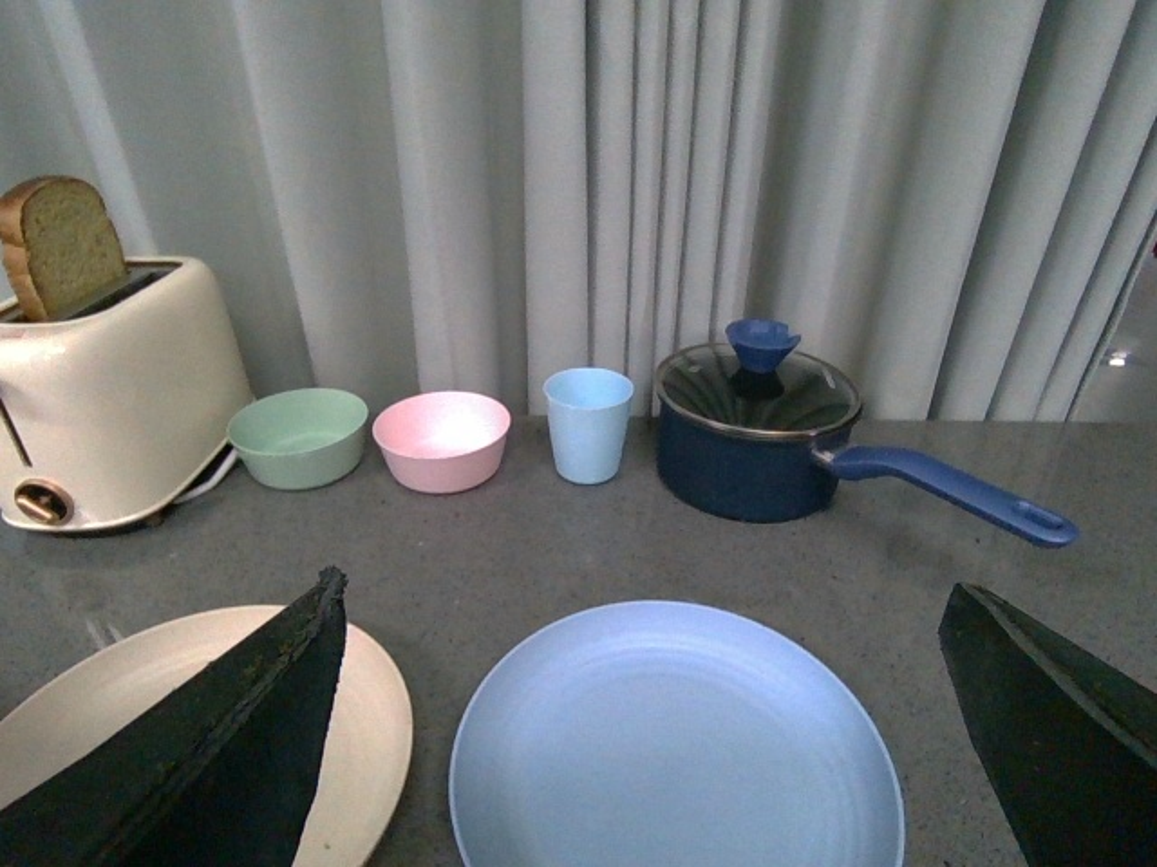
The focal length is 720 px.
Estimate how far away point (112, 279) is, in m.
0.597
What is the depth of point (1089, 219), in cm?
61.0
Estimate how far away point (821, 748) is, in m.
0.387
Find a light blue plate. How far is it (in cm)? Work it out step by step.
Pixel: (678, 741)
Edge pixels: (456, 734), (879, 734)
Span in pixels = 879 - 456 = 423 px
Physical span: about 22.2 cm
Distance = focal length * physical span / span in pixels = 720 * 22.2 / 423 = 37.8 cm
